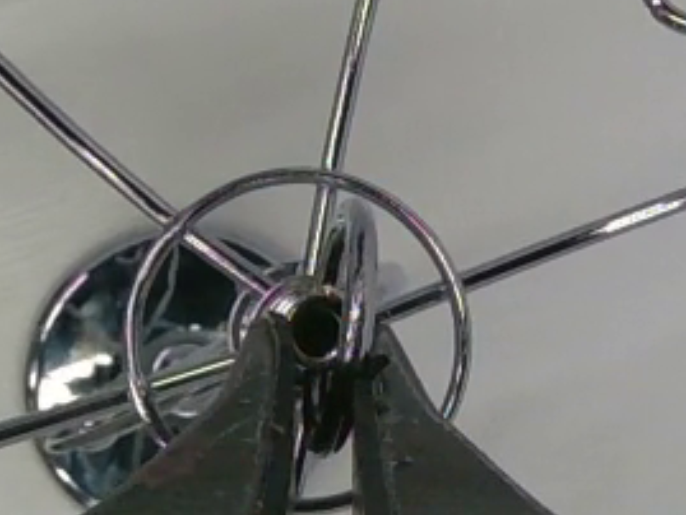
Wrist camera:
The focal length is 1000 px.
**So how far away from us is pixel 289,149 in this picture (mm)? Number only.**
496

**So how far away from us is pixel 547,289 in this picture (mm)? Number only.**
527

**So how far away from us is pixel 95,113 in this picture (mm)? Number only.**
475

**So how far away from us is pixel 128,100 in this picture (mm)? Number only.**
478

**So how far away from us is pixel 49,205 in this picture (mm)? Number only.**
468

